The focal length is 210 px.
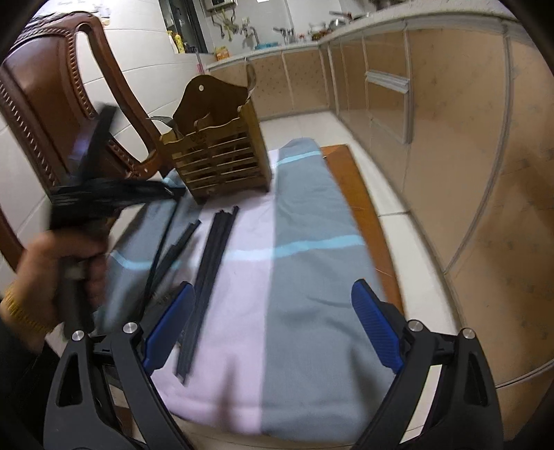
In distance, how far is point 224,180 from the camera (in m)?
0.329

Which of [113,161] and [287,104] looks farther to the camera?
[287,104]

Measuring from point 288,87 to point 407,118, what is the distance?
5.476ft

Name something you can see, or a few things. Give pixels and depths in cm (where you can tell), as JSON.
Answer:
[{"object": "fork", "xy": [163, 119], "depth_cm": 30.0}, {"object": "carved wooden chair", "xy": [52, 87]}, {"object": "holder", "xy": [218, 152], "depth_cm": 29.4}]

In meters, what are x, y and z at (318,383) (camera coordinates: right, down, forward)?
(0.033, 0.117, 0.123)

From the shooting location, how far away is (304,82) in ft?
5.864

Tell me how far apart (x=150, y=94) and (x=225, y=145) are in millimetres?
1105

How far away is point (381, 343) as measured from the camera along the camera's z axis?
0.236 ft

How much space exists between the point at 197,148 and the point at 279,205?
151 millimetres

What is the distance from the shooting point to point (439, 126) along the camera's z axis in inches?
16.18

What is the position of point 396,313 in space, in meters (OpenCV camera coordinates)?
(0.054, 0.039, 0.076)

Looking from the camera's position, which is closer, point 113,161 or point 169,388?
point 169,388

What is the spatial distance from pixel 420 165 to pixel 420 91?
0.847ft

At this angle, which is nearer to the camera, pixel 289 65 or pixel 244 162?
pixel 244 162

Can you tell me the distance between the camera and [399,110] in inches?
23.62

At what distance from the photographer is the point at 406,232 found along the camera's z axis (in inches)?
28.18

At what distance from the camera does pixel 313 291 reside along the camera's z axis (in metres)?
0.184

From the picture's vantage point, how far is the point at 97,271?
5.69 inches
